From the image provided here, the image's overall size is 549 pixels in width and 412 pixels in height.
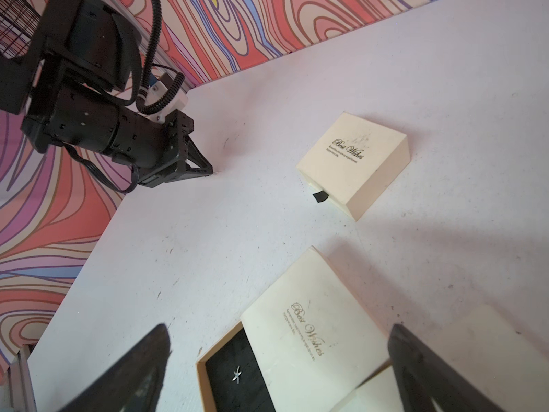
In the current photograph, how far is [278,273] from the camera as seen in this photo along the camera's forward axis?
0.832ft

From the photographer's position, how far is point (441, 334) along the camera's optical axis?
0.438 ft

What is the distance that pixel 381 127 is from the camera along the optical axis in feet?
0.73

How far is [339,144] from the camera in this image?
0.24 m

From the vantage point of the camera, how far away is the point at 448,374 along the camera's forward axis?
2.65 inches

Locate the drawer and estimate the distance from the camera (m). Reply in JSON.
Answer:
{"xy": [223, 359], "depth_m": 0.223}

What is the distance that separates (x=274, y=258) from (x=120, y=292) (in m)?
0.31

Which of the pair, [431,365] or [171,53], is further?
[171,53]

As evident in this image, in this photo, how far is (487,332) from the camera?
12.4cm

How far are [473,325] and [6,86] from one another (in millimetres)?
365

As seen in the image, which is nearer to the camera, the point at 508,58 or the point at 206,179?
the point at 508,58

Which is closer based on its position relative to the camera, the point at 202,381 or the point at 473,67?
the point at 202,381

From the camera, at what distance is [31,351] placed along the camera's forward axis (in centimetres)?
49.8

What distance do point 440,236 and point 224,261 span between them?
0.785 feet

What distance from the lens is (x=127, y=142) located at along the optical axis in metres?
0.27

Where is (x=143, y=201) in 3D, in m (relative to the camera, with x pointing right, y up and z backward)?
(-0.292, 0.010, -0.520)

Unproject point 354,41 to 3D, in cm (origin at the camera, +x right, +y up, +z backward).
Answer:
(13.0, 24.7, -36.9)

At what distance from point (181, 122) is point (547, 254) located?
0.36m
